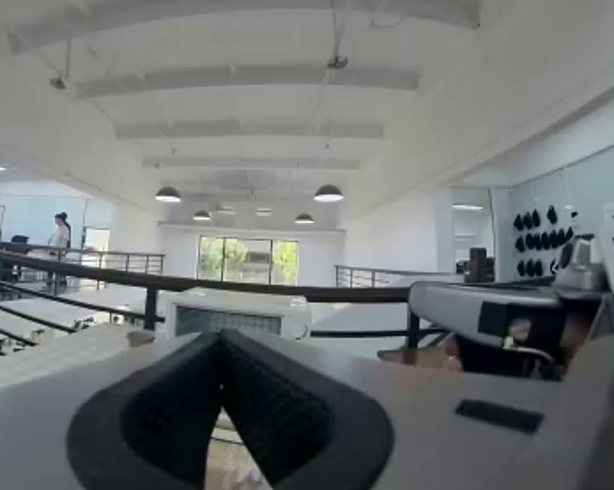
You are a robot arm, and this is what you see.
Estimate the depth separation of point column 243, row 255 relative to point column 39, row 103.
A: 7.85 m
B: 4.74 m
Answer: B
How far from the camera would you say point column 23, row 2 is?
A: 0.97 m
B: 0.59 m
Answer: A
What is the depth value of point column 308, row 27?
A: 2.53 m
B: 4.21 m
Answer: A
